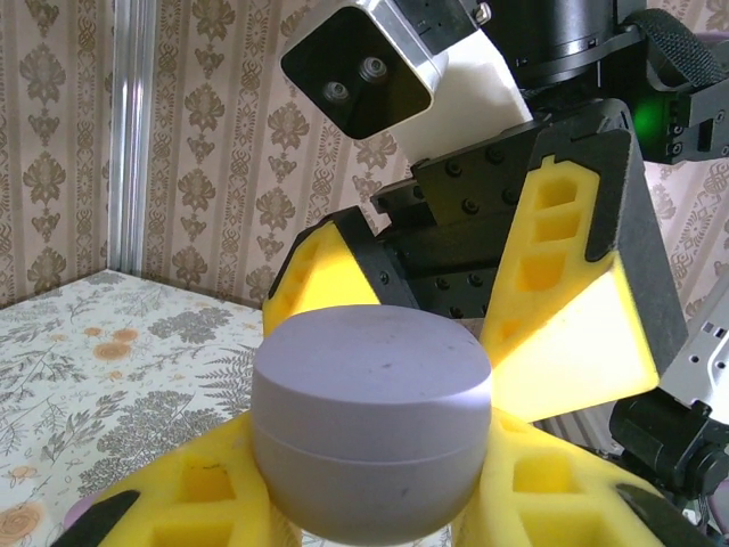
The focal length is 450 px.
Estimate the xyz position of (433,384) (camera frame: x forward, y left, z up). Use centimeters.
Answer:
(6.0, -0.9, -1.5)

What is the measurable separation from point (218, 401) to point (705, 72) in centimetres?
48.8

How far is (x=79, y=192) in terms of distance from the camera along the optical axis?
2.204 ft

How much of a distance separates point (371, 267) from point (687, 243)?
674mm

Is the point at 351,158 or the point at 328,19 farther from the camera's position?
the point at 351,158

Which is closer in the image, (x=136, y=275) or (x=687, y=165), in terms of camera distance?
(x=687, y=165)

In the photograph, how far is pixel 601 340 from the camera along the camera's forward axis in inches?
3.45

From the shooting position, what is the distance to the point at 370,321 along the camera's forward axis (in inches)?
3.32

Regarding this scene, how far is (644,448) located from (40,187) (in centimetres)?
77.7

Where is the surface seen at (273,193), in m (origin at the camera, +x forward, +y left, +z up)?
(0.729, 0.155, 0.133)

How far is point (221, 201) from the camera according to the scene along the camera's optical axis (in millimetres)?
746

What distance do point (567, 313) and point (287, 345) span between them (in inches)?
2.10

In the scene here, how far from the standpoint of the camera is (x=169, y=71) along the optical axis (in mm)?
698

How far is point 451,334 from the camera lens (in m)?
0.080

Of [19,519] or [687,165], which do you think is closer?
[19,519]

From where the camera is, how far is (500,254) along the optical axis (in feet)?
0.536

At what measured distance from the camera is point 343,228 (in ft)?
0.569
